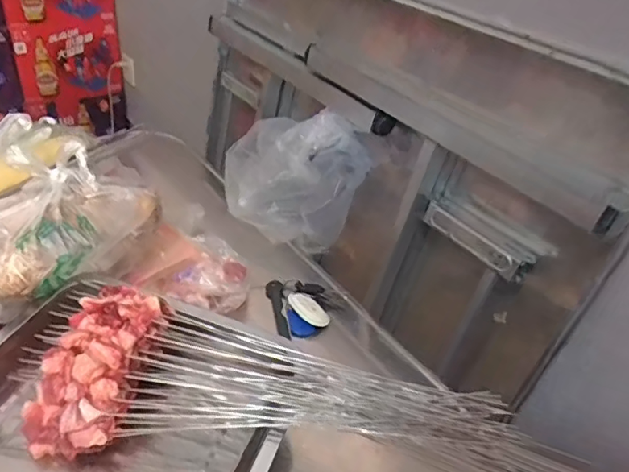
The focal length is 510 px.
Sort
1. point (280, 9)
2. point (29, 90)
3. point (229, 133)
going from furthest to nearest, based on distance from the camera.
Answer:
1. point (29, 90)
2. point (229, 133)
3. point (280, 9)

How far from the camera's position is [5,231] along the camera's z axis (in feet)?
1.39

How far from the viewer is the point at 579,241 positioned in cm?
59.3

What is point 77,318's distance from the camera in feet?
1.32

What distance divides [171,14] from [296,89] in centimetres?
67.3

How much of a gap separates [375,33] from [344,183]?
21.0cm

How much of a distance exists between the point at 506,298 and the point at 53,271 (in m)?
0.50

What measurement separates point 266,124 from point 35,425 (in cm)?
46.7

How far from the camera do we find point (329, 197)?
2.136 ft

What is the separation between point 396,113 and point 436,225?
143mm

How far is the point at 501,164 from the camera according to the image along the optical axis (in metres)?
0.54

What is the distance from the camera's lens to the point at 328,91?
28.14 inches

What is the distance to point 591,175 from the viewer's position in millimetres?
533

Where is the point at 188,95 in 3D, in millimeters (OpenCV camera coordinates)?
(-336, -375, 1347)

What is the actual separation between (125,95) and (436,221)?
125.5 cm

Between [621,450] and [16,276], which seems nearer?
[16,276]

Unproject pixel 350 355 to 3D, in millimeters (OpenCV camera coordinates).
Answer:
(44, 150, 647)

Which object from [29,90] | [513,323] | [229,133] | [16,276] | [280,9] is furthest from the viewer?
[29,90]

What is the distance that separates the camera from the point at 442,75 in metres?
0.67

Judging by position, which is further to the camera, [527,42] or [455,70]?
[455,70]

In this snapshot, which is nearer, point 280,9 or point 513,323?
point 513,323

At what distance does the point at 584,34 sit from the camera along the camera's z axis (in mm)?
448

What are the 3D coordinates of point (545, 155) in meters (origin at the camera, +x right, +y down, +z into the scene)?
(0.229, -0.080, 0.529)
